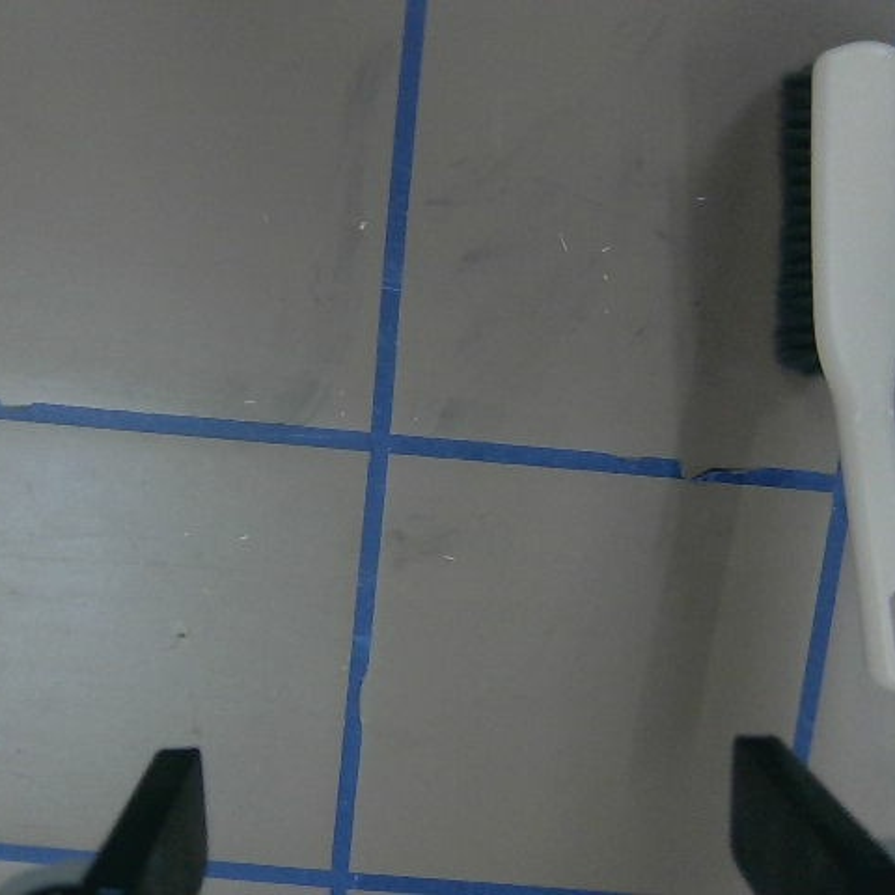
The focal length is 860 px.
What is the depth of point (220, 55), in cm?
40.9
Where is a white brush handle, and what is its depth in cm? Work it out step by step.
Position in the image: (860, 138)
Edge pixels: (852, 46), (880, 683)
Apparent size = √((880 − 852)² + (683 − 46)²) = 638 px
Real size ≈ 27.1 cm
Distance from the camera = focal length × real size / apparent size = 860 × 27.1 / 638 = 36.5 cm
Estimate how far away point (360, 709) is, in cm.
45.4
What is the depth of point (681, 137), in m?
0.419
